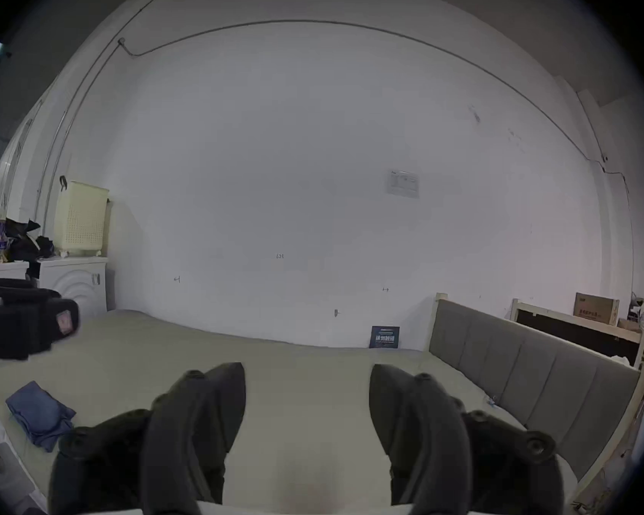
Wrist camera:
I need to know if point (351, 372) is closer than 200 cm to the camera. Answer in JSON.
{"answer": true}
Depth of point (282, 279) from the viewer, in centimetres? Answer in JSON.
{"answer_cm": 115.8}
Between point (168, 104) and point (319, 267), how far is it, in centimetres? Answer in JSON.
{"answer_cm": 172.8}
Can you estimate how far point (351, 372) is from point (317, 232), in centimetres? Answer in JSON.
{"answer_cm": 73.5}
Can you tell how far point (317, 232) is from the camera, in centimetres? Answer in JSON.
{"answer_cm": 117.8}
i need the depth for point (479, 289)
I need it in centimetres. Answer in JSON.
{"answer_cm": 121.4}
